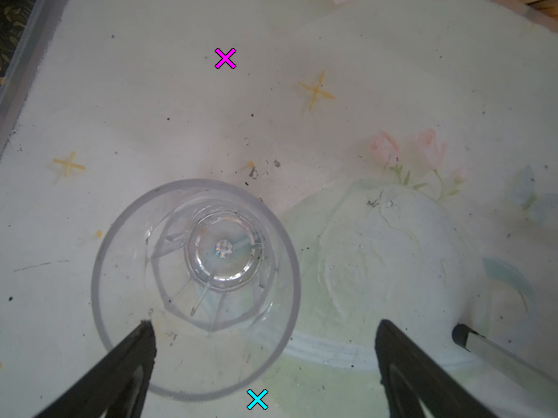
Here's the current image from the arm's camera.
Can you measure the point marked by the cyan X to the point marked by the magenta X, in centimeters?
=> 25.0 cm
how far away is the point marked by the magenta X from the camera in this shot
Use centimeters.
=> 18.2 cm
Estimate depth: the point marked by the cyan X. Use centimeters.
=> 19.2 cm
